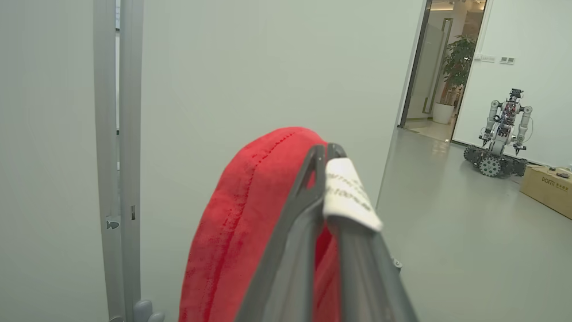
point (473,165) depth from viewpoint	2.94m
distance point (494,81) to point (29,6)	4.05m
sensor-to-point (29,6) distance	0.41m
